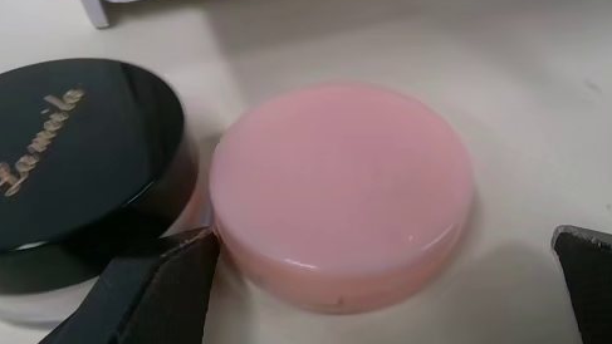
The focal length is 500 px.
Input: How wide is the pink sponge where the fingers would close on it (inches)?
Output: Maybe 1.9 inches.
Input: Tell me how far it is between the compact and the pink sponge. Use inches.
Output: Around 2.1 inches.
Input: From where this photo was taken, how far away is the pink sponge (inches)?
Output: Maybe 3.6 inches.
